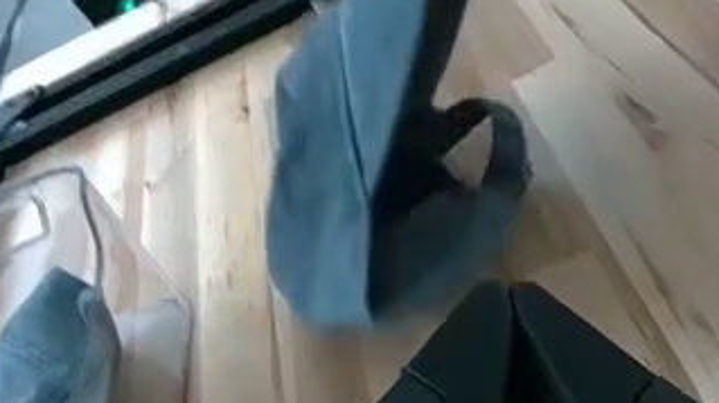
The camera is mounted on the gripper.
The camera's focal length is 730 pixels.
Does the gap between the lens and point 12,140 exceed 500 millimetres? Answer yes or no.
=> yes
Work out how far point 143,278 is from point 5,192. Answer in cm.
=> ~21.1 centimetres
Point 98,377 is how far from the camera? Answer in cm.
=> ~34.1 centimetres
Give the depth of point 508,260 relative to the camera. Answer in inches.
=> ~14.4 inches
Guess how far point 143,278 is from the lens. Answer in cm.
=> ~49.1 centimetres
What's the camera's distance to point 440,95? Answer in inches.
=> ~18.9 inches
